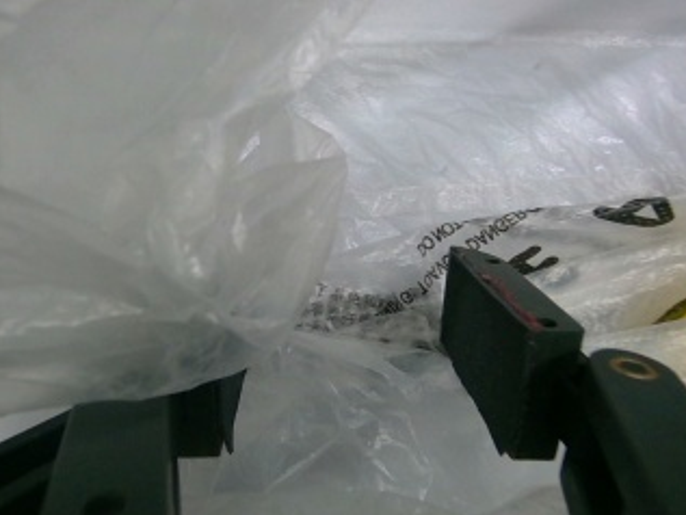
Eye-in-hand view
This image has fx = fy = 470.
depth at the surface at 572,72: 6.3 inches
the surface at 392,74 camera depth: 5.5 inches
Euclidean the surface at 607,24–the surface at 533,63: 1.3 inches
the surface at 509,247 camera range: 4.3 inches
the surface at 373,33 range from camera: 5.7 inches
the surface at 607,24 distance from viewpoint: 6.6 inches
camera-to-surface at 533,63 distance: 6.3 inches
